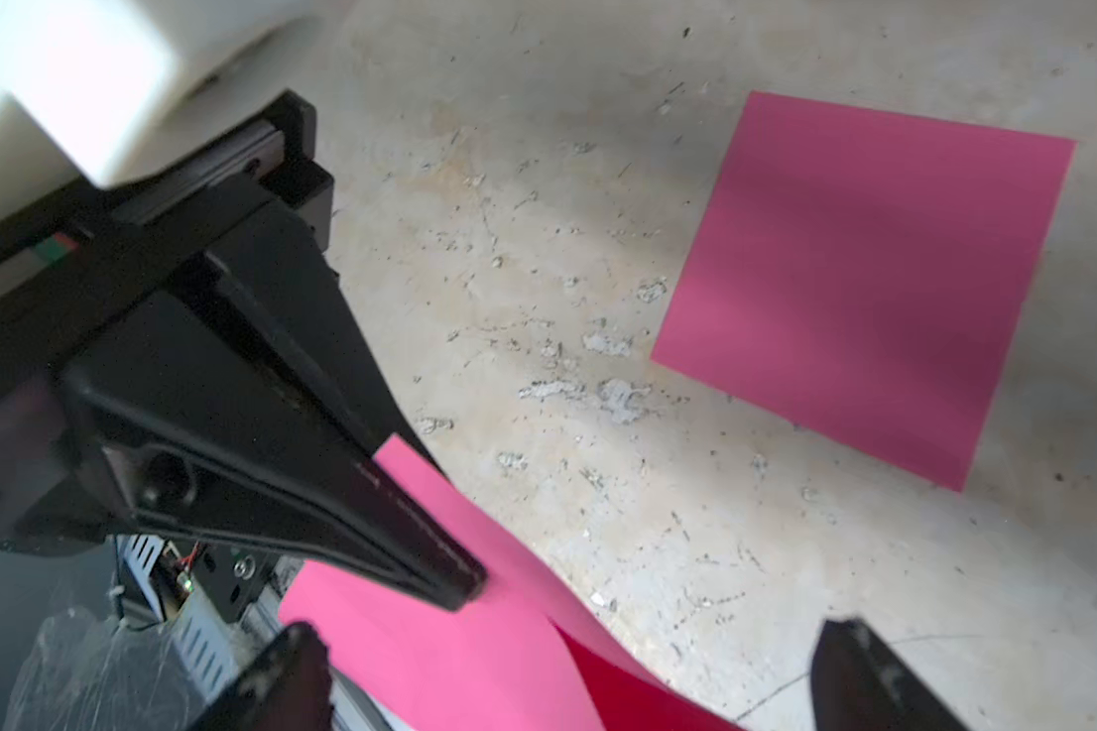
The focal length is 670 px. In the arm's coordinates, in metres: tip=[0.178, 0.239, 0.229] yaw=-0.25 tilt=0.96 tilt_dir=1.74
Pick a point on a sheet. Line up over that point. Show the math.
Sheet: at (500, 688)
Where the gripper would land: (829, 598)
Error right in the picture ~ -0.028 m
Error up in the picture ~ -0.009 m
Picture right, in the arm's axes = (cos(yaw), sin(yaw)) = (cos(-0.25), sin(-0.25)) = (0.969, -0.247)
Picture up, in the arm's axes = (-sin(yaw), cos(yaw)) = (0.247, 0.969)
Move = error right * picture right + error up * picture up = -0.028 * (0.969, -0.247) + (-0.009) * (0.247, 0.969) = (-0.029, -0.002) m
Target = tip + move = (0.178, 0.239) + (-0.029, -0.002) = (0.149, 0.237) m
Distance to move = sqrt((-0.029)**2 + (-0.002)**2) = 0.029 m
Lined up before moving (within 0.02 m)? 0.029 >= 0.02, so no
